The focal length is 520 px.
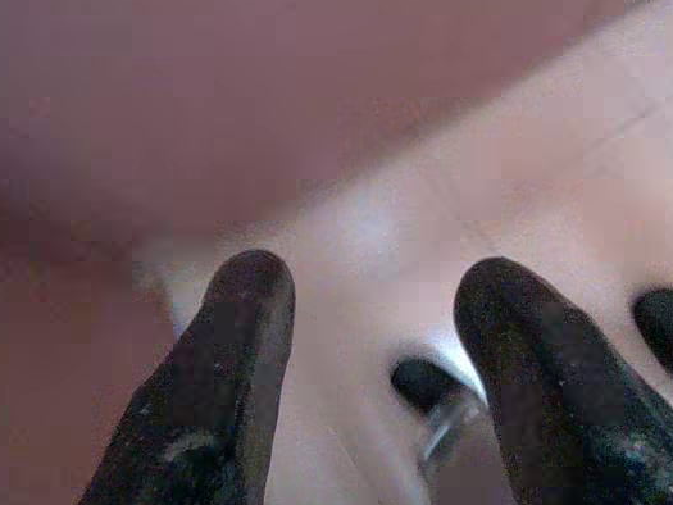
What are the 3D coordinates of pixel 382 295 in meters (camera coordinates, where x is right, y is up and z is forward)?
(0.062, -0.058, 0.694)

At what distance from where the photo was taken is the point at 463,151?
70.1 cm

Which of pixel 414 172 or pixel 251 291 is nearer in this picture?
pixel 251 291

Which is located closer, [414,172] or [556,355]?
[556,355]

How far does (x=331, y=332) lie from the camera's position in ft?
2.24

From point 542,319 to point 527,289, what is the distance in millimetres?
10

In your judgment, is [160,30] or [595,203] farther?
[595,203]

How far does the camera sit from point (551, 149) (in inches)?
27.14

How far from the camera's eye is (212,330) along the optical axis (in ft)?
0.24

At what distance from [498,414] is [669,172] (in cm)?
73.2

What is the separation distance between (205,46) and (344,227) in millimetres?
395

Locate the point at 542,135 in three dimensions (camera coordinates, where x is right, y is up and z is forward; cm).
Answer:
(28.0, 15.9, 69.1)

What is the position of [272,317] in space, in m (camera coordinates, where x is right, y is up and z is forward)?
(-0.010, -0.010, 0.080)

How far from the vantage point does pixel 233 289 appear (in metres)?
0.08

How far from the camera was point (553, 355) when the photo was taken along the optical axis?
0.07 meters

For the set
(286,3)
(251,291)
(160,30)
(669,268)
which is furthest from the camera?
(669,268)

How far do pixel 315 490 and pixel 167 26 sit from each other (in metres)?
0.57

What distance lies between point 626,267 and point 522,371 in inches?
26.90

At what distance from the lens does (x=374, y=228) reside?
2.325 feet

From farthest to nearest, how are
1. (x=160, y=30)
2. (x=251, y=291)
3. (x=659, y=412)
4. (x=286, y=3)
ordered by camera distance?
(x=286, y=3)
(x=160, y=30)
(x=251, y=291)
(x=659, y=412)

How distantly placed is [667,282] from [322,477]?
505 mm

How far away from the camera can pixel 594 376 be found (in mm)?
63

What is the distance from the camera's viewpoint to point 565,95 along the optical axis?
0.70 m
